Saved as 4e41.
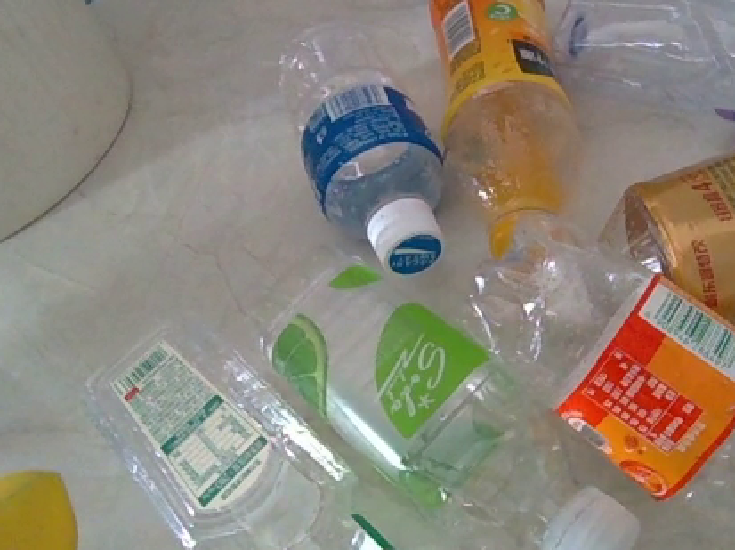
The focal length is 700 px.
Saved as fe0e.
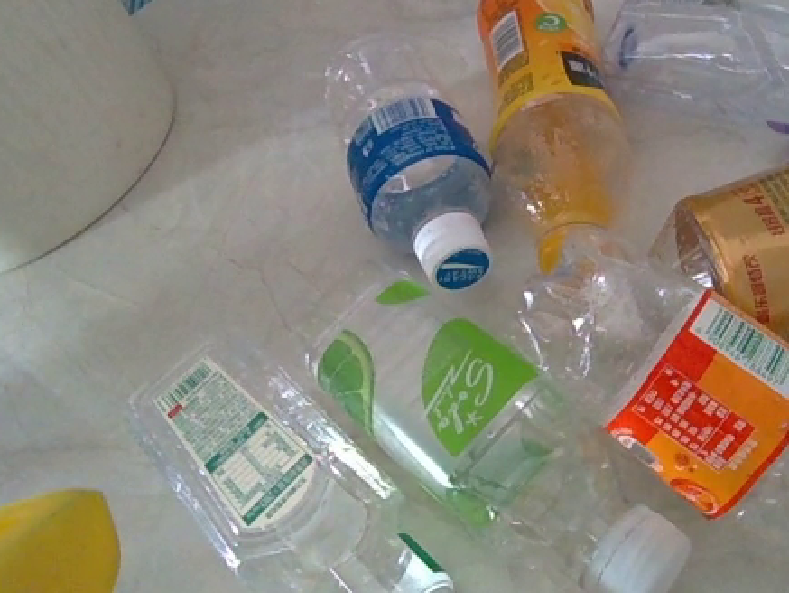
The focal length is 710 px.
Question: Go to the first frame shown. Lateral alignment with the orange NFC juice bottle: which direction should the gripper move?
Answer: right

